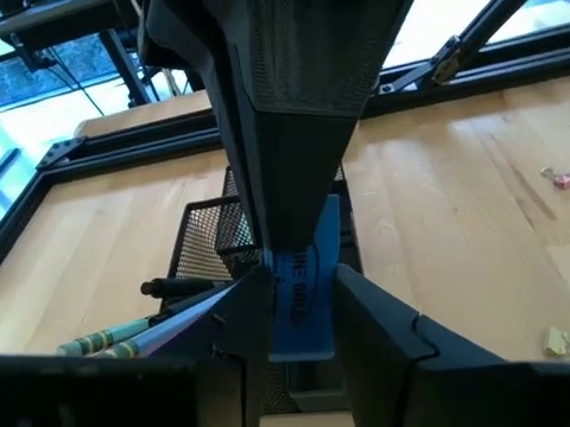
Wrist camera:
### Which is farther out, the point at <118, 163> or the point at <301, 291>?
The point at <118, 163>

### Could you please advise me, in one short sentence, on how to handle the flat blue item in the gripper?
Hold it gently but firmly by its sides, so that it doesn't bend or slip.

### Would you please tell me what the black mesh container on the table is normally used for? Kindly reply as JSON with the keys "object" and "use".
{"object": "black mesh container", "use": "keeping pens, pencils and other small desk supplies tidy"}

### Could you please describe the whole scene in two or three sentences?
A dark gripper is holding a flat blue item with dark lettering above a black mesh container on a light wooden tabletop. Some pens or pencils stick out on the left side of the container, and a small pinkish item and a small yellowish scrap lie on the right of the table. A black metal frame runs around the table, with bright windows behind it.

